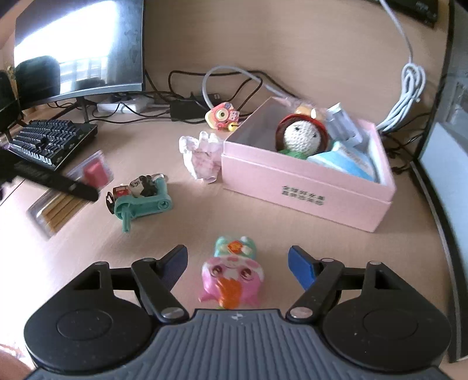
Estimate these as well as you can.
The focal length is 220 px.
Before I pick it up, is the toy at pixel [223, 116] wider than 10 cm?
(1) No (2) Yes
1
Depth comparison between the pink box at pixel [256, 170] and the toy at pixel [223, 116]: which is farther?
(1) the pink box (2) the toy
2
